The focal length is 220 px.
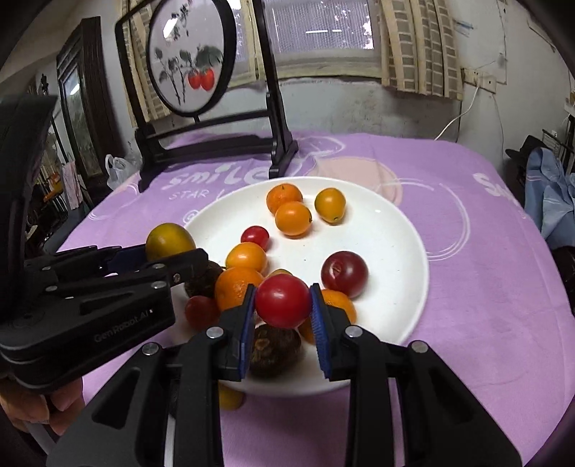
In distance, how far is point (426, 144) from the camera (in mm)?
364

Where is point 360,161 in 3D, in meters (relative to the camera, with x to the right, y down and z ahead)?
(0.125, -0.120, 0.336)

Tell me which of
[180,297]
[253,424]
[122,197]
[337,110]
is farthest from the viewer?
[337,110]

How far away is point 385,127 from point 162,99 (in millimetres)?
873

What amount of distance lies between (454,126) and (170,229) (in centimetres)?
108.1

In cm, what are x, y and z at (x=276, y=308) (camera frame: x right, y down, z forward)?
(-0.4, 3.4, 9.9)

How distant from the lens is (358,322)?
0.16 m

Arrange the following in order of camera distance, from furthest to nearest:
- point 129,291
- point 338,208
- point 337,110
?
point 337,110 > point 338,208 > point 129,291

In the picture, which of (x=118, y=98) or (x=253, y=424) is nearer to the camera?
(x=253, y=424)

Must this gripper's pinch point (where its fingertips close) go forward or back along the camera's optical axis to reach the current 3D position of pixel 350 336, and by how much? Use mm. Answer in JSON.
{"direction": "back", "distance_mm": 56}

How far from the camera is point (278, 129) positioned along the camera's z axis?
0.34 m

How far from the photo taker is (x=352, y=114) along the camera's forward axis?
0.83 m

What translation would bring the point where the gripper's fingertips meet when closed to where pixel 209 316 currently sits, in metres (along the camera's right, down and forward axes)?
(-0.060, 0.028, 0.029)

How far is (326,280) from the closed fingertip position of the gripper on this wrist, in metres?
0.05

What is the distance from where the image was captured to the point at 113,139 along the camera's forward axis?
107.6 cm

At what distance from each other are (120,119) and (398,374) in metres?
1.78

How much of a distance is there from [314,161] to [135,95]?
44.7cm

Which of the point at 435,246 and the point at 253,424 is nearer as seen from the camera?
the point at 253,424

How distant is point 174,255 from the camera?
0.404 feet

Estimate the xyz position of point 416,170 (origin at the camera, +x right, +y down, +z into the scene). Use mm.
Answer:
(209, -102, 297)

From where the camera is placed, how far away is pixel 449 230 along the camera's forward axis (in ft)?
0.68

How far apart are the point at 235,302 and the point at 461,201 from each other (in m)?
0.31

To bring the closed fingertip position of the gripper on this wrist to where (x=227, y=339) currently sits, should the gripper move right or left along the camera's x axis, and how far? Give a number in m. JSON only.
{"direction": "left", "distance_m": 0.023}

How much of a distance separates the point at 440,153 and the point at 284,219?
0.35m

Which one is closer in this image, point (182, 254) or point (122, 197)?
point (182, 254)

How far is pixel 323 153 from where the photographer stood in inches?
15.36

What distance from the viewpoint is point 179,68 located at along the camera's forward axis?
30.2 cm
